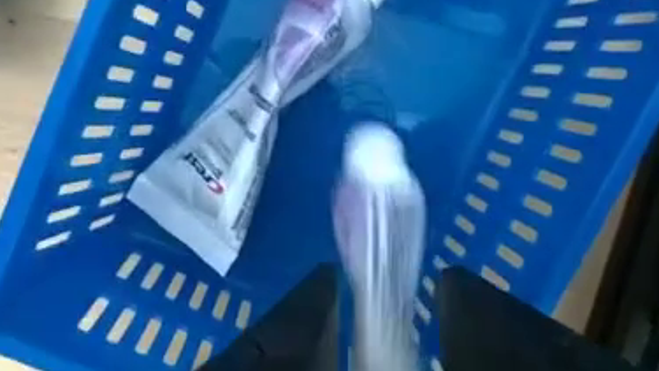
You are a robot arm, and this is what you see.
Operator: how far up or down should you move the gripper, in its own frame, to line up on the blue basket located at [81, 185]? I need it in inches.
Robot: up 0.4 inches
Operator: Lateral shift needed to align the end effector with the blue basket located at [81, 185]? I need it in inches.
Robot: left 2.7 inches
Operator: How far must you still advance to be level with the blue basket located at [81, 185]? I need it in inches.
Robot: 1.2 inches
